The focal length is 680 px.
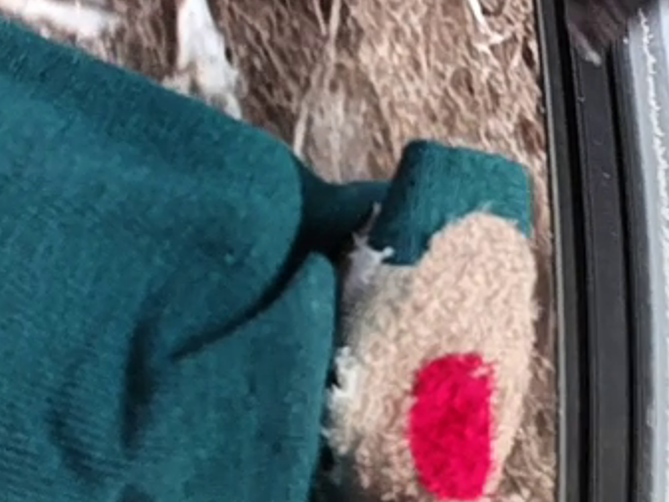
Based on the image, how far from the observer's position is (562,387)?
0.153m

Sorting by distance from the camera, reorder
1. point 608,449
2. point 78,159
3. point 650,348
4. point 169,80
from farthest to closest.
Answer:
point 650,348, point 608,449, point 169,80, point 78,159

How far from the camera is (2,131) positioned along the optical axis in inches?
2.55

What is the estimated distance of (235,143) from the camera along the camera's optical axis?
7.9cm

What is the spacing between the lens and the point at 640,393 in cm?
18.3

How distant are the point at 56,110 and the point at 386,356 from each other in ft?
0.157

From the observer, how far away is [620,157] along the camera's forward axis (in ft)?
0.628

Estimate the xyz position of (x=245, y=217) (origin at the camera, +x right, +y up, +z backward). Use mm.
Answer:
(-10, 4, -79)

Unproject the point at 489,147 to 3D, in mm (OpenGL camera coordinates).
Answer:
(33, 22, -141)

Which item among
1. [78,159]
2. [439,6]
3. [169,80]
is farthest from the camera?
[439,6]

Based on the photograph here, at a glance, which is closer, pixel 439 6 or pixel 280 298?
pixel 280 298

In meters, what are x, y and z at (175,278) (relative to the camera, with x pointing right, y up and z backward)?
(-0.018, -0.003, -0.075)

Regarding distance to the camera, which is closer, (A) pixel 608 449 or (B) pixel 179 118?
(B) pixel 179 118

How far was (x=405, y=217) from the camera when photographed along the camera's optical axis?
8.2 cm

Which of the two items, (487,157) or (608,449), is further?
(608,449)

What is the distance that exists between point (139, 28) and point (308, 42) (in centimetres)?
3.1

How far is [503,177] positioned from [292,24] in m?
0.044

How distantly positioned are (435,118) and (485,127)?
0.017m

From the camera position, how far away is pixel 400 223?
0.082 m

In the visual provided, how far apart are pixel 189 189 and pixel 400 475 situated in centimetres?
4.2

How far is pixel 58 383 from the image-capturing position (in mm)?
66

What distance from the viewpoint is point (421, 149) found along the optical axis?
0.083m
